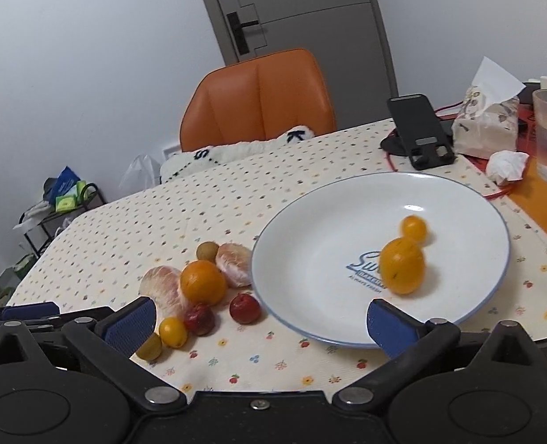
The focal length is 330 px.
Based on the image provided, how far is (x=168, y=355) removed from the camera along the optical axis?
0.247 meters

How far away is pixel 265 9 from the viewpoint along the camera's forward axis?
144.7 centimetres

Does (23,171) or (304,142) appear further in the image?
(23,171)

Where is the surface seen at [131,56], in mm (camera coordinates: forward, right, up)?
(1515, -768, 906)

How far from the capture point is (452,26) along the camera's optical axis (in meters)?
0.914

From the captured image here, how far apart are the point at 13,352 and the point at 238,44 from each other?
5.777ft

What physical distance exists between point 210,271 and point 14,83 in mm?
2183

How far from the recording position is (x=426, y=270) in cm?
24.2

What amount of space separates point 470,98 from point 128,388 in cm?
49.9

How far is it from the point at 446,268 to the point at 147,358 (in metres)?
0.250

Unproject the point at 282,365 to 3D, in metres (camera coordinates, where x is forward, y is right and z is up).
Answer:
(0.216, 0.007, -0.100)

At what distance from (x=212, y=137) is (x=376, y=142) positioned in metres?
0.561

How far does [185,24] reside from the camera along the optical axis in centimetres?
146.5

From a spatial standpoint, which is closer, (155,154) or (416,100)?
(416,100)

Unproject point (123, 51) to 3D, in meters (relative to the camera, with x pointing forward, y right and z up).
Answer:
(1.496, -0.813, 0.934)

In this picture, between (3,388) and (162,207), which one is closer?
(3,388)

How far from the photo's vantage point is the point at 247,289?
29.4cm

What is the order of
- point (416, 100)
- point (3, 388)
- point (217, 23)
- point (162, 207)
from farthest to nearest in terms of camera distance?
point (217, 23)
point (162, 207)
point (416, 100)
point (3, 388)

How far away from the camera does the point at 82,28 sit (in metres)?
1.390

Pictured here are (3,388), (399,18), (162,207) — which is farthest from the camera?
(399,18)

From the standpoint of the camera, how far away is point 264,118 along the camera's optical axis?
2.933ft

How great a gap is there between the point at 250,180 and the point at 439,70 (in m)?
1.123

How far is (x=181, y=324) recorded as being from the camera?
25.3cm
